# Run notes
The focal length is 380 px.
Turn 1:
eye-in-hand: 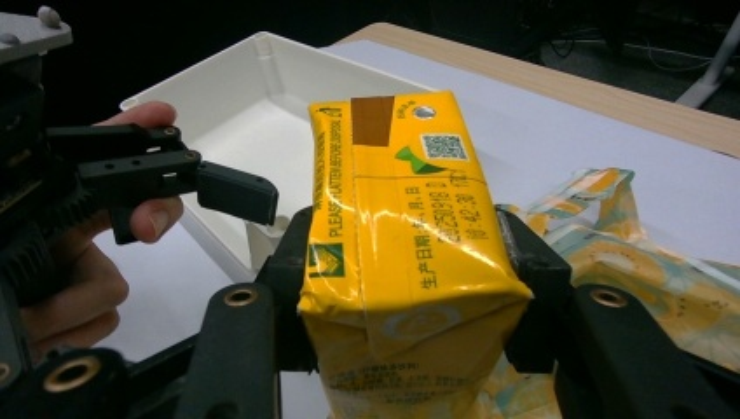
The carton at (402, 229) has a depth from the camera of 0.068 m.
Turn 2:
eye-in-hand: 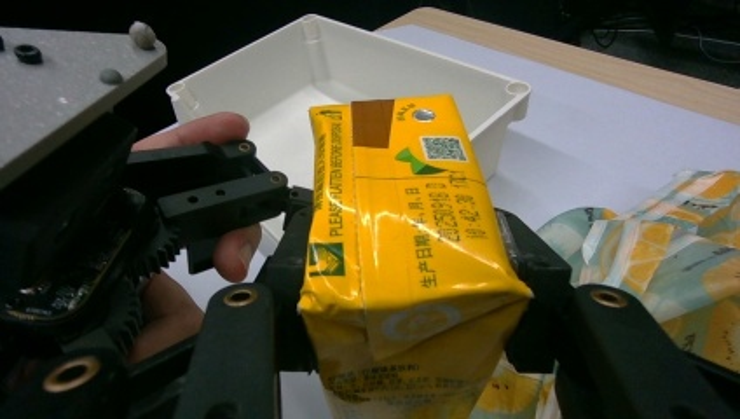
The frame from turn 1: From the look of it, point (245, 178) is 0.179 m from the camera.
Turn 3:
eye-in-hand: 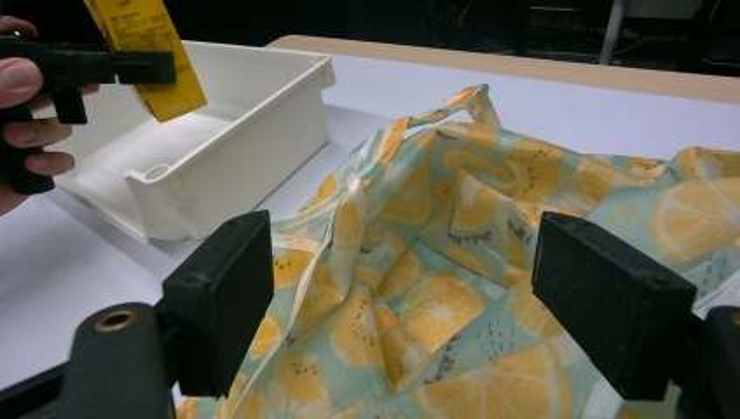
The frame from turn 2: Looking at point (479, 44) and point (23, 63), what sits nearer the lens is point (23, 63).
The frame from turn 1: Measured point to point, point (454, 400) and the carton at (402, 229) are 0.050 m apart.
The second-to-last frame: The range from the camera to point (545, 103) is 0.396 m.
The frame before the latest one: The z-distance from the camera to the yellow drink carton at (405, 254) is 0.065 m.
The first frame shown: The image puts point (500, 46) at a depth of 1.620 m.
